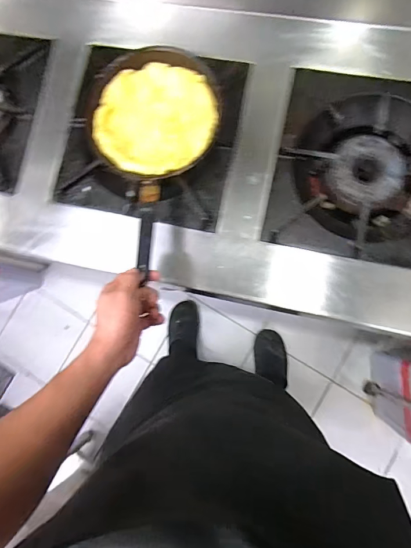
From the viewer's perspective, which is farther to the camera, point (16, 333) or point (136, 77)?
point (16, 333)

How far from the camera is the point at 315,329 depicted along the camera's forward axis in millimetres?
1331

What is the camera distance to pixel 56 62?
64.8 centimetres

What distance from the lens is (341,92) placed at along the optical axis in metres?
0.594

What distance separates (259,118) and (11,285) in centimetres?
126.1

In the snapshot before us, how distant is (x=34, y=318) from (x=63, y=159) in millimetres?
1081

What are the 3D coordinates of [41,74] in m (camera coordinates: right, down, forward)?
(-0.301, -0.366, 0.659)

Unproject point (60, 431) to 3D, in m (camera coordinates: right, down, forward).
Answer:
(-0.150, 0.162, 0.370)

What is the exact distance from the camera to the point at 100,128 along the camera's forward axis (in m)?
0.571

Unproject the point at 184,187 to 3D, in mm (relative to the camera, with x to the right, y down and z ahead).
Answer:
(-34, -143, 592)

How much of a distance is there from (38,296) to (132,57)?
1184 millimetres

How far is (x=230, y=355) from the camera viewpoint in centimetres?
134.5

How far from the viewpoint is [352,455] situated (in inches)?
50.34

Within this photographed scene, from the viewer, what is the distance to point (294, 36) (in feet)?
2.038

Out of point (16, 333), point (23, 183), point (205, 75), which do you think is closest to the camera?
point (205, 75)

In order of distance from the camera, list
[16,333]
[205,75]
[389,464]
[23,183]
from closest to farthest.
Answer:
[205,75]
[23,183]
[389,464]
[16,333]

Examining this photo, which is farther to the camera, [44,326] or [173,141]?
[44,326]

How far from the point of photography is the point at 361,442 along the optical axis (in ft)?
4.167

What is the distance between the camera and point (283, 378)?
131.9 cm

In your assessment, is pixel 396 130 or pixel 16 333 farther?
pixel 16 333

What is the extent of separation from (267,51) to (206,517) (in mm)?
680

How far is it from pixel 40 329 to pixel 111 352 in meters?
1.281

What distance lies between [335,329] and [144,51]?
1.093 m
